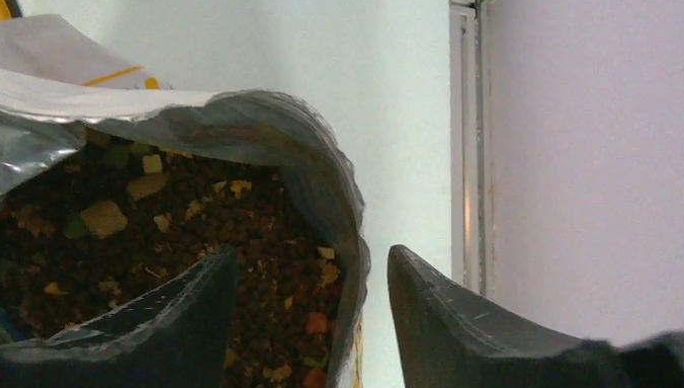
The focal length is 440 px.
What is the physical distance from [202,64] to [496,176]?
0.347 metres

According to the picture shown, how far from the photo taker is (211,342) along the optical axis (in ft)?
0.363

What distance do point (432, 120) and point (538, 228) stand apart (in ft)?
0.511

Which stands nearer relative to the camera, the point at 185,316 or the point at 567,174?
the point at 185,316

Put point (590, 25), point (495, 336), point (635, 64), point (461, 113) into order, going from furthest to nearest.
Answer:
point (461, 113) → point (590, 25) → point (635, 64) → point (495, 336)

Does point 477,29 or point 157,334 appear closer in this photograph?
point 157,334

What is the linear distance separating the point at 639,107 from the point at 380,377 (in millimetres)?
320

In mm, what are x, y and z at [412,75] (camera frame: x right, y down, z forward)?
(75, -128, 480)

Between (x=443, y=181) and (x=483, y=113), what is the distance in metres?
0.111

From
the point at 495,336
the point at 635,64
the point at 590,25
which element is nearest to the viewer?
the point at 495,336

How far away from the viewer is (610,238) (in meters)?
0.376

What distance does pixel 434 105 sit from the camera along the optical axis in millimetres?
482

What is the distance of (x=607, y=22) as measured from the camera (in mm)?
392

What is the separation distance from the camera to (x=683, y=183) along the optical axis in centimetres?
32.5

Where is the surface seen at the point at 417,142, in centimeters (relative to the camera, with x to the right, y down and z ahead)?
(7.9, -5.5, 46.9)

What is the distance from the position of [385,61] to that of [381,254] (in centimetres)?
20.6

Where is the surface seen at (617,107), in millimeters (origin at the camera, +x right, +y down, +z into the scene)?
(230, -72, 379)

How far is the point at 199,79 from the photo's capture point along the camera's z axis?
40.8cm

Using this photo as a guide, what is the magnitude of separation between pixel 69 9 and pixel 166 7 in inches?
3.38

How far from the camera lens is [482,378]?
6.6cm

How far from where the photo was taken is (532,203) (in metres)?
0.467

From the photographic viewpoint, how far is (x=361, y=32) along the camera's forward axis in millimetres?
469
